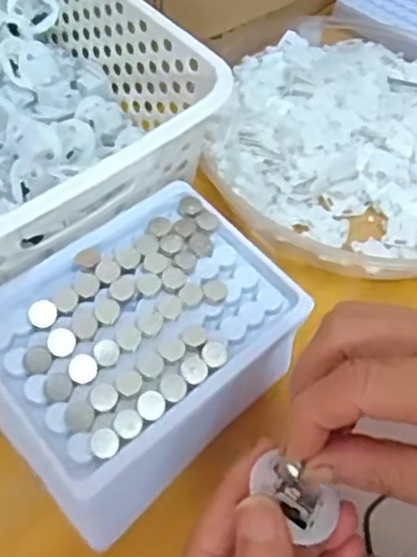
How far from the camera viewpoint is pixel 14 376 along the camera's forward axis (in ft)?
0.970

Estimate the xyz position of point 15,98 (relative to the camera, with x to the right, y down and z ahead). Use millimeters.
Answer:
(-120, -112, 417)

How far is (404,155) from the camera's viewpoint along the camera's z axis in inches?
17.98

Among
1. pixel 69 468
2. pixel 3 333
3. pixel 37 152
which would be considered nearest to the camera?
pixel 69 468

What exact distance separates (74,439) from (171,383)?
0.142ft

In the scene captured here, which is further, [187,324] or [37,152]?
[37,152]

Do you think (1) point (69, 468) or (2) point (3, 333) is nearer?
(1) point (69, 468)

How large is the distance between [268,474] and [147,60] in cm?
24.8

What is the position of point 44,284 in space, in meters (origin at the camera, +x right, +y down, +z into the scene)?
(-0.075, 0.001, 0.319)

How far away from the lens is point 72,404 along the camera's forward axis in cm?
28.9

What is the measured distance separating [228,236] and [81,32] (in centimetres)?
19.4

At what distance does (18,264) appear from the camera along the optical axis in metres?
0.316

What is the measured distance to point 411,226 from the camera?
1.439 feet

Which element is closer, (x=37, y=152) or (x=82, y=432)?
(x=82, y=432)

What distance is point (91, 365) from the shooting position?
0.297 meters

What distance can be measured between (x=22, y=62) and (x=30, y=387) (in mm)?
220

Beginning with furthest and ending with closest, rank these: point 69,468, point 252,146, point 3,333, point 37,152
point 252,146 → point 37,152 → point 3,333 → point 69,468

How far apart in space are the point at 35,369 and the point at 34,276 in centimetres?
4.5

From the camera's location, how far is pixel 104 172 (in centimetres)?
30.7

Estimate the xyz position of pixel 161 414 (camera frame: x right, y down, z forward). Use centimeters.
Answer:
(-1.9, 5.3, 28.8)

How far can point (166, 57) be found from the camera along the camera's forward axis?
0.380 meters

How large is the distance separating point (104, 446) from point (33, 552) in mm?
88

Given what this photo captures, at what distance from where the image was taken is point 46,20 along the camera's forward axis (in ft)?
1.426
